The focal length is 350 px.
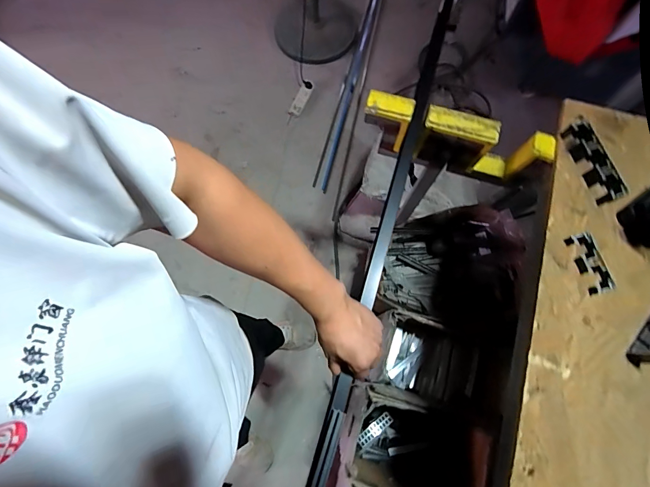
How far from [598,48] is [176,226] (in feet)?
5.342

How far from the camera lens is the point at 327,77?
1.755 meters

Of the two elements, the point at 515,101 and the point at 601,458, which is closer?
the point at 601,458

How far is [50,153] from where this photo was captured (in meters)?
0.185

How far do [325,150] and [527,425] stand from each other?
1387 millimetres

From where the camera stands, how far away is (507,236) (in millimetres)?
1047

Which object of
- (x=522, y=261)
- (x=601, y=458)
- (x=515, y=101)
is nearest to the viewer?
(x=601, y=458)

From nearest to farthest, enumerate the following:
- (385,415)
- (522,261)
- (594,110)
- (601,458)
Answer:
(601,458)
(594,110)
(385,415)
(522,261)

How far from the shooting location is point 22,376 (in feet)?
0.561

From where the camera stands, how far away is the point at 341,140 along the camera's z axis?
1645mm

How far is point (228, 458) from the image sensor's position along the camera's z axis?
1.230ft

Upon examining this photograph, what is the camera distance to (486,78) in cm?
180.3

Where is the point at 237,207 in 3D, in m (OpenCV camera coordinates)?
(-0.084, -0.034, 0.336)

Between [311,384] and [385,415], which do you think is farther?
[311,384]

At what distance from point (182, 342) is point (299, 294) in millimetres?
171

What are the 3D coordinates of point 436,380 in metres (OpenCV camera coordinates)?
(0.348, 0.428, 1.094)

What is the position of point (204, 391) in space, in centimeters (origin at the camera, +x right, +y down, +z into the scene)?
(-10.5, 13.0, 30.6)

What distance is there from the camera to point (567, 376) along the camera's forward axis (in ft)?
1.627

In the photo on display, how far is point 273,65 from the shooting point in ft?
5.864

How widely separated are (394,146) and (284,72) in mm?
1291

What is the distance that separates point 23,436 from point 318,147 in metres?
1.586

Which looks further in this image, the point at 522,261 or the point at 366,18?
the point at 366,18

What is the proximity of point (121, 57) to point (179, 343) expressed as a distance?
1.977m
